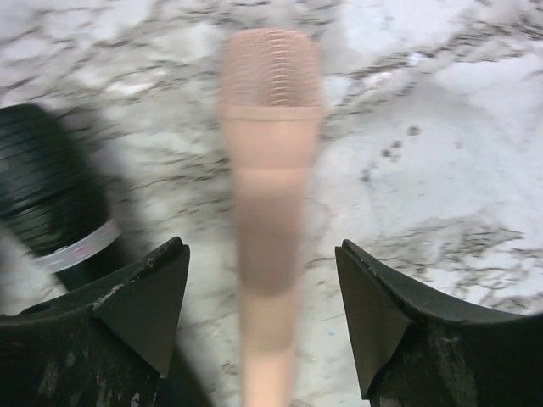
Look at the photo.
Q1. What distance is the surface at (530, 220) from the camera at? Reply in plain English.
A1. The distance from the camera to the surface at (530, 220) is 20.4 cm.

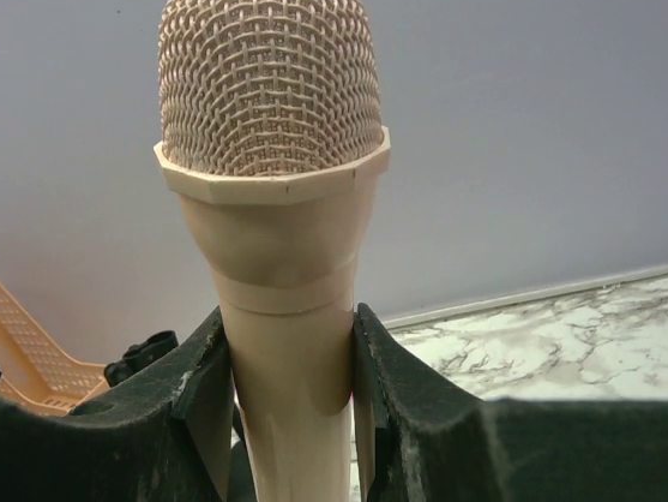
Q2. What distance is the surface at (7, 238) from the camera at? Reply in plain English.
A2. The distance from the camera to the surface at (7, 238) is 71.6 cm.

